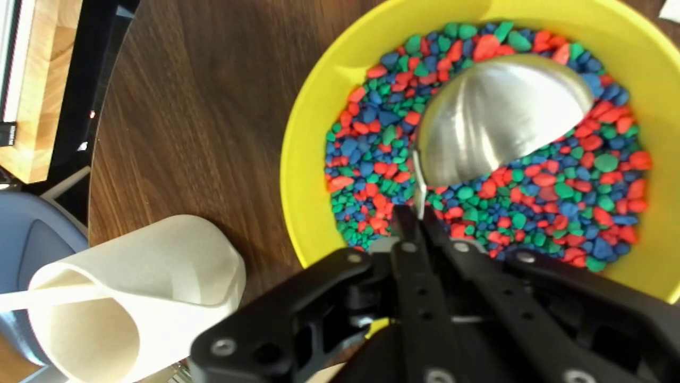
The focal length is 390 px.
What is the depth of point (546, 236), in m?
0.188
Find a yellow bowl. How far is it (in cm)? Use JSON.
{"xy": [306, 175], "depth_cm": 20.3}
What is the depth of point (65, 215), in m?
1.430
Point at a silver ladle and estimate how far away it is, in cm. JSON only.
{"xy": [501, 114], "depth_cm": 12.8}
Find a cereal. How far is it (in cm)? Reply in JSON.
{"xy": [532, 196], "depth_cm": 18.9}
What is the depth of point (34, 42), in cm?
50.8
